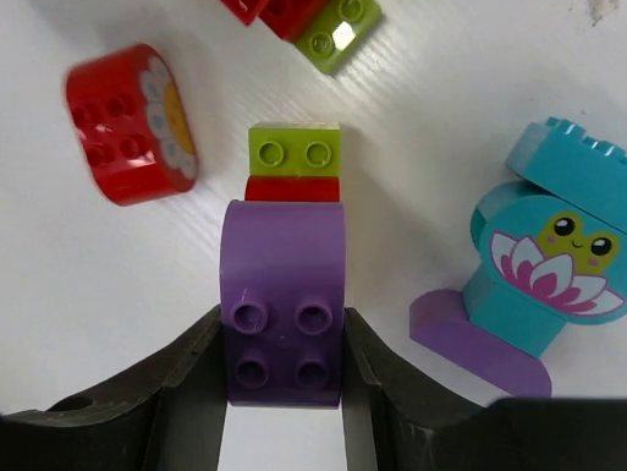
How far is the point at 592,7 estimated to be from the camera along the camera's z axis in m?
0.182

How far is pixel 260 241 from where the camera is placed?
0.400ft

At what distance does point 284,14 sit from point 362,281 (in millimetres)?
121

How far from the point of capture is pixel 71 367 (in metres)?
0.279

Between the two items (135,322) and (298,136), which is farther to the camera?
(135,322)

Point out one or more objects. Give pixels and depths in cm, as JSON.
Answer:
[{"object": "cyan flower brick", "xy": [568, 252], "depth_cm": 17.7}, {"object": "purple arched brick", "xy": [281, 289], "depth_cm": 12.1}, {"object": "lime-on-red brick", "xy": [293, 160], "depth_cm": 16.8}, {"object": "round red brick", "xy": [127, 124], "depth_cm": 18.9}, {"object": "purple plate", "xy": [472, 332], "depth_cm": 19.2}]

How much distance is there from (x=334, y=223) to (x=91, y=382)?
0.225 meters

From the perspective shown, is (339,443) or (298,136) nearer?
(298,136)

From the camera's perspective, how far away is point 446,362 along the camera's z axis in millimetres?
232

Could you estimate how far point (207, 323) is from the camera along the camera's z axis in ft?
0.400

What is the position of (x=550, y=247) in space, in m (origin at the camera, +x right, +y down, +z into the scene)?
(0.087, 0.005, 0.178)

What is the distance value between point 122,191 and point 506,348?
0.171m

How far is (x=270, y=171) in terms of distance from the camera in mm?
170

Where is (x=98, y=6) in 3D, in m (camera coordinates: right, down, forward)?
(-0.097, -0.103, 0.216)

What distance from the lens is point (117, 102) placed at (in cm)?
18.7

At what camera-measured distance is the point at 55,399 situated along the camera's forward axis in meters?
0.288

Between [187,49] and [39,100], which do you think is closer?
[187,49]

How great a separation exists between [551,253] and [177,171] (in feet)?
0.499
